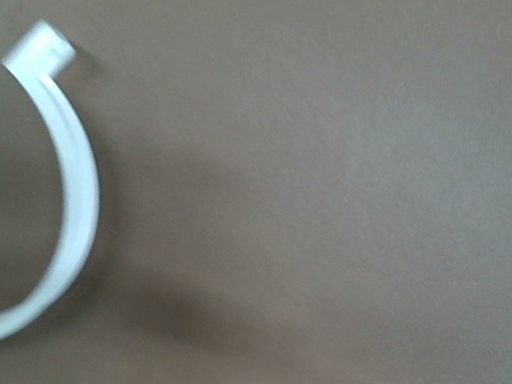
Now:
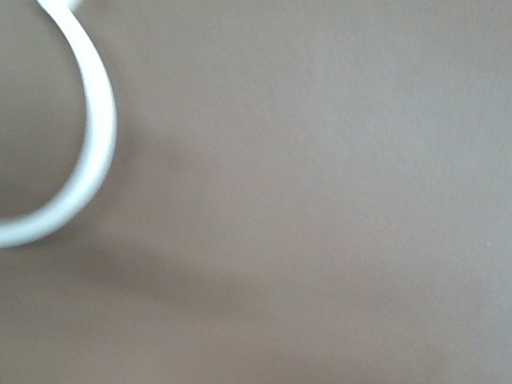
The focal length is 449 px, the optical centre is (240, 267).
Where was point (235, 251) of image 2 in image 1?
[239, 367]
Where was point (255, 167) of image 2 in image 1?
[268, 270]
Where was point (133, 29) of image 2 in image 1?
[127, 104]
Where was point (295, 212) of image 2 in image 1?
[315, 324]
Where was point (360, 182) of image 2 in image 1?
[397, 292]
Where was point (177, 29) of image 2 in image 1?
[180, 106]
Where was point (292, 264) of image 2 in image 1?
out of view
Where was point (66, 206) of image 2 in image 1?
[33, 310]
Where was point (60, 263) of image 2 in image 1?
[26, 370]
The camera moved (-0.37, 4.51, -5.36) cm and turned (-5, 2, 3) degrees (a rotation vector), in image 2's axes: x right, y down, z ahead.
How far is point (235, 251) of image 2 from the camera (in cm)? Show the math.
Match in image 1: (239, 367)
Lens distortion: small
With the camera's turn undone = (239, 367) rotated by (5, -2, -3) degrees = (228, 327)
Parallax in y = 327 - 251 = 76 px
Pixels from centre = 327 - 267 = 60 px
Depth = (focal length * move down - pixels from centre * move ahead) / parallax = (449 * 4.51 - 60 * (-5.36)) / 76 = (2024.99 - (-321.6)) / 76 = 2346.59 / 76 = 30.9 cm
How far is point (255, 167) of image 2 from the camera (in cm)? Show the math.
Match in image 1: (268, 270)
Lens distortion: small
With the camera's turn undone = (268, 270) rotated by (5, -2, -3) degrees = (251, 230)
Parallax in y = 230 - 167 = 63 px
Pixels from centre = 230 - 267 = -37 px
Depth = (focal length * move down - pixels from centre * move ahead) / parallax = (449 * 4.51 - (-37) * (-5.36)) / 63 = (2024.99 - 198.32) / 63 = 1826.67 / 63 = 29.0 cm
